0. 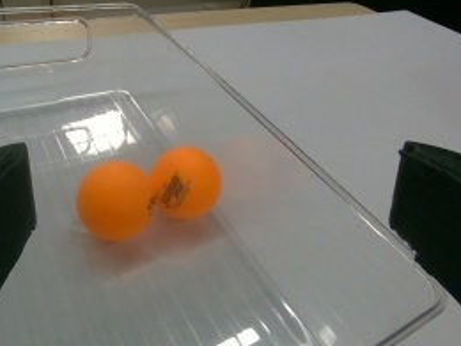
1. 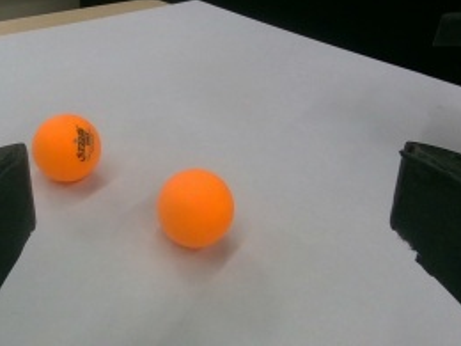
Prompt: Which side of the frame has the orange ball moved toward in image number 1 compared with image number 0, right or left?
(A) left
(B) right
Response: B

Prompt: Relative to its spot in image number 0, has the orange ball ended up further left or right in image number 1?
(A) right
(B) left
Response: A

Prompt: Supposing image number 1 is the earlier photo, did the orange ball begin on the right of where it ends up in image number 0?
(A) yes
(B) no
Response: A

